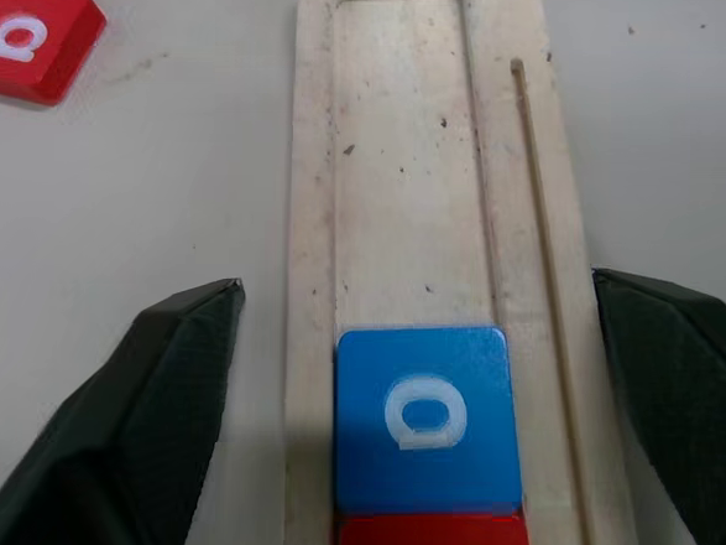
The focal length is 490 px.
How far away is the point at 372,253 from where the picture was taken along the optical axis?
0.10 m

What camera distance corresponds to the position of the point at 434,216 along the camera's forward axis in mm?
104

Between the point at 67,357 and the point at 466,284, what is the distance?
8.5 centimetres

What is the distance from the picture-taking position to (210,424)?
8.4 cm

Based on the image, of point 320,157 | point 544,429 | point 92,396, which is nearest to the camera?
point 92,396

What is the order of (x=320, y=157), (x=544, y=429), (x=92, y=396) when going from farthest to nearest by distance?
(x=320, y=157) → (x=544, y=429) → (x=92, y=396)

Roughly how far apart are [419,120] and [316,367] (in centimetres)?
6.0

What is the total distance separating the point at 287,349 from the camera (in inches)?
3.77

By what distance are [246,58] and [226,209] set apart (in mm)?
42

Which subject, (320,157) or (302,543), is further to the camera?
(320,157)

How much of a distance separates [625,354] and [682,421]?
0.059 ft

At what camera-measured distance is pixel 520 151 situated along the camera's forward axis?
105 millimetres

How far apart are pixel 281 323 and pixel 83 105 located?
0.08 metres

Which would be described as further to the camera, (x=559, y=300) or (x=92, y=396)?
(x=559, y=300)

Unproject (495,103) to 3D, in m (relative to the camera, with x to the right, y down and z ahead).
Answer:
(0.030, -0.038, 0.109)

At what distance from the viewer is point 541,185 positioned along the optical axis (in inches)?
3.99

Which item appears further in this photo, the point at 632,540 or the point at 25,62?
the point at 25,62

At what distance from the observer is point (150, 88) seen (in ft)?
0.40

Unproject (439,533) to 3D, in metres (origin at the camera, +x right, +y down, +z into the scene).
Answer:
(0.012, 0.041, 0.077)

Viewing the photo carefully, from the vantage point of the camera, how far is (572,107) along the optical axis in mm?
111

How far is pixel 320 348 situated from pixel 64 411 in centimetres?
4.4

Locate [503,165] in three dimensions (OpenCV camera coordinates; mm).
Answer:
(31, -23, 104)

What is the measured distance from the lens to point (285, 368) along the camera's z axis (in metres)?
0.10
